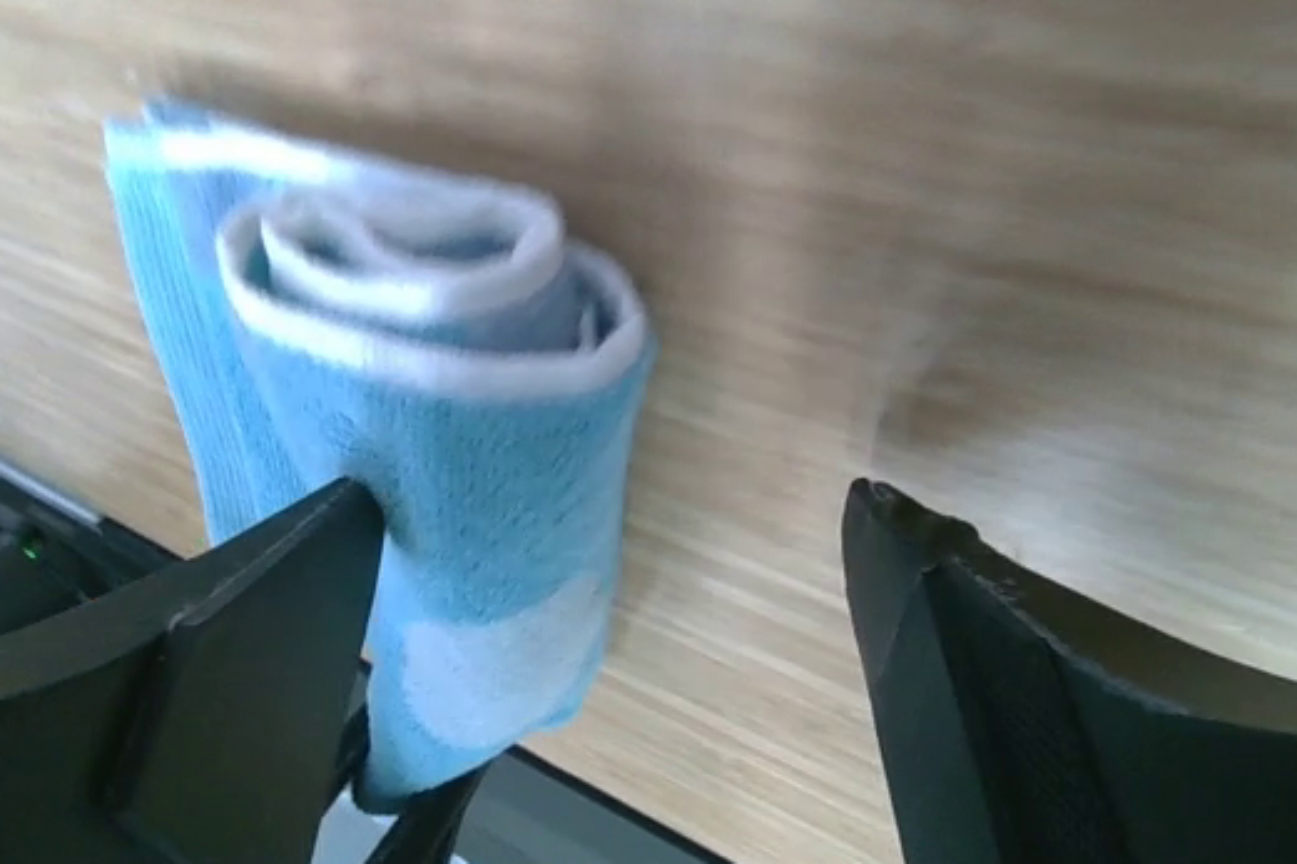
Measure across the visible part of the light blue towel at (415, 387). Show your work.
True span: about 11.1 cm
Edges: (345, 154), (521, 735)
Apparent span = sqrt((521 - 345)^2 + (735 - 154)^2) = 607 px
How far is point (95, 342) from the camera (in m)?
0.29
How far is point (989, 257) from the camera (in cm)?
12.5
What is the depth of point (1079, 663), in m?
0.08
